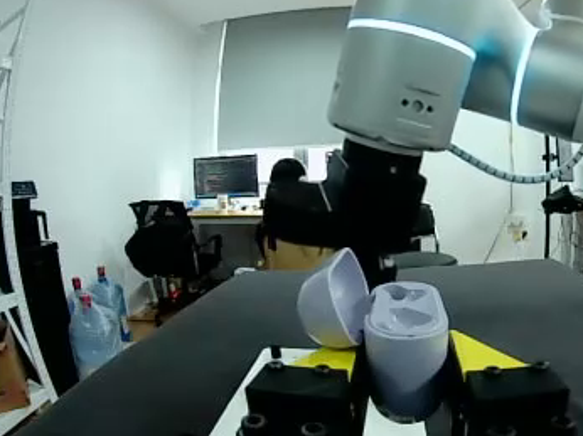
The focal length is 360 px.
is the case @ <403, 345> further away than 0.19 metres from cam
no

Estimate the distance that separates the surface at <430, 132> and the case @ <403, 345>. In metres, please.
approx. 0.17 metres

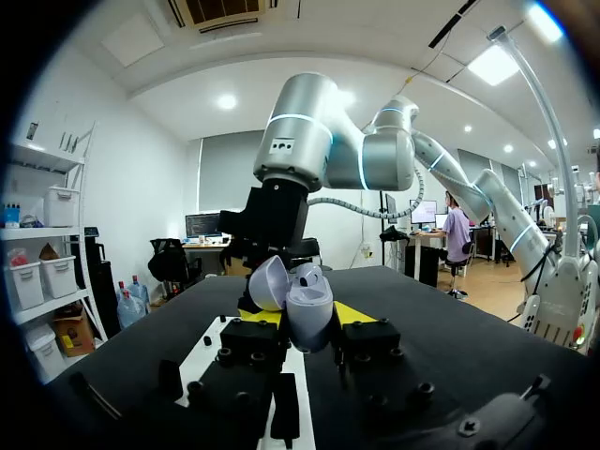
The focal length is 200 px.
is the case @ <302, 304> further away than 0.039 metres from cam
yes

Estimate the distance that separates the surface at <168, 142> and the case @ <302, 304>. In metres, please.
approx. 3.23 metres

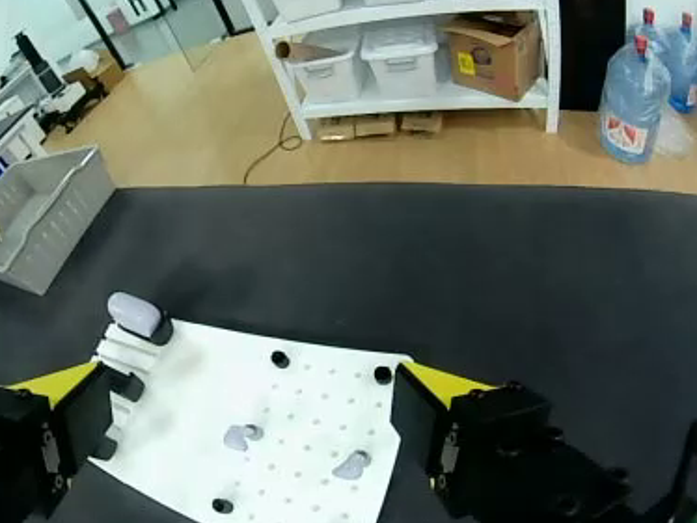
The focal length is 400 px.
is the surface at <86, 242> further away than 0.3 metres from cam
yes

Estimate the distance that separates the grey box @ <47, 216> and the surface at <49, 123>. In metres, please.
approx. 3.64 metres

